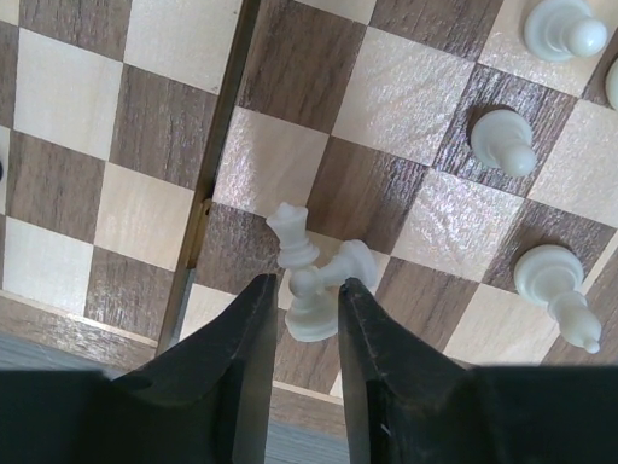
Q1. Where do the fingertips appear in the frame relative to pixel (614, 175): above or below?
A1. Below.

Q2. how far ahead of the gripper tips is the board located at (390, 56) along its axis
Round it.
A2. 4cm.

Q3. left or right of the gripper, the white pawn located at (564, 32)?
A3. Right.

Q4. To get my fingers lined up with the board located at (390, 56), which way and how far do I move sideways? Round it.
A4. Right: 2cm.

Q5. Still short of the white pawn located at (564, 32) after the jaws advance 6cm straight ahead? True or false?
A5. False.

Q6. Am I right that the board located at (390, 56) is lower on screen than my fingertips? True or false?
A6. False.

